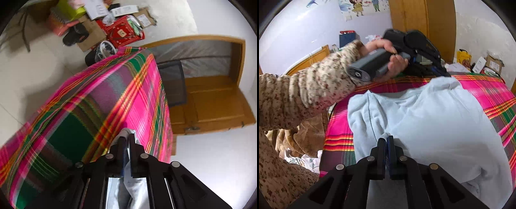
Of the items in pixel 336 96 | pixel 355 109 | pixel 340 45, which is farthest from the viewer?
pixel 340 45

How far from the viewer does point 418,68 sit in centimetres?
22.6

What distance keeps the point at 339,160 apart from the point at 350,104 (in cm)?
9.0

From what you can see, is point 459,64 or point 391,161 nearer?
point 391,161

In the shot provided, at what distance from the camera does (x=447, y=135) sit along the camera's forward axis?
116mm

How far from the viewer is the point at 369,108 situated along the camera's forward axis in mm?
152

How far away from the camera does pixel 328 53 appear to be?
1.010 m

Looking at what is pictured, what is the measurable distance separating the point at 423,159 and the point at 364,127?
0.089 meters

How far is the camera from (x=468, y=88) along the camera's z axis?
19.6 cm

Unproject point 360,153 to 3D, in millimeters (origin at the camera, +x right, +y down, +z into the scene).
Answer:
(-34, 52, 114)

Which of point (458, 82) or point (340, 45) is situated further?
point (340, 45)

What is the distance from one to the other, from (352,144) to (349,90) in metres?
0.117

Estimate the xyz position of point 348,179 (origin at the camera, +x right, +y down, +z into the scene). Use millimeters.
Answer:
(-31, 53, 61)

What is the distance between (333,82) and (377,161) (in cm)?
16.5

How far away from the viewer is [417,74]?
0.238m

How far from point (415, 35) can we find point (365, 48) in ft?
0.340

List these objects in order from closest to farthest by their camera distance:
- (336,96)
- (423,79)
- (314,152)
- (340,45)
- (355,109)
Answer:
(355,109) < (336,96) < (423,79) < (314,152) < (340,45)

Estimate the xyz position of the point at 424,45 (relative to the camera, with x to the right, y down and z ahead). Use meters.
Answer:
(0.076, -0.138, 0.161)

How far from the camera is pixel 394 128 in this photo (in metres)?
0.136

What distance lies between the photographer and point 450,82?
6.64 inches

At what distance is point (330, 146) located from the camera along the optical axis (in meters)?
0.137

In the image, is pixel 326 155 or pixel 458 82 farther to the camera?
pixel 458 82

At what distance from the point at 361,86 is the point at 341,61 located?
0.083 meters
